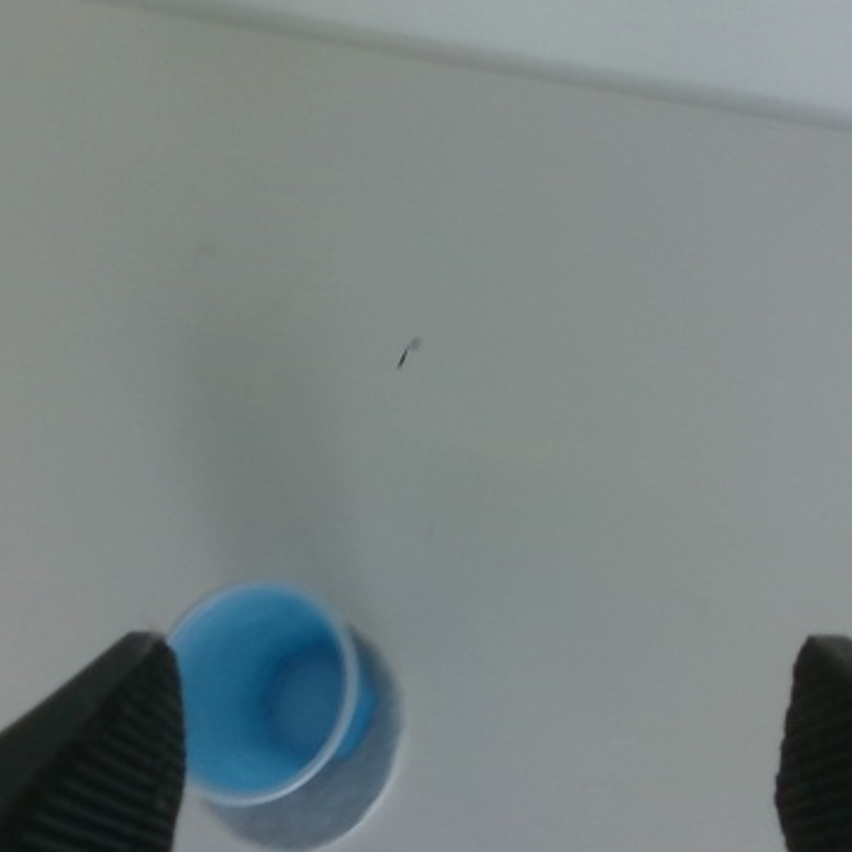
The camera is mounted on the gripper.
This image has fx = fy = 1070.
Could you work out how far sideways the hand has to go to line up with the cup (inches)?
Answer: 2.5 inches left.
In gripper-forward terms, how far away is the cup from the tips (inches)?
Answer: 9.9 inches.
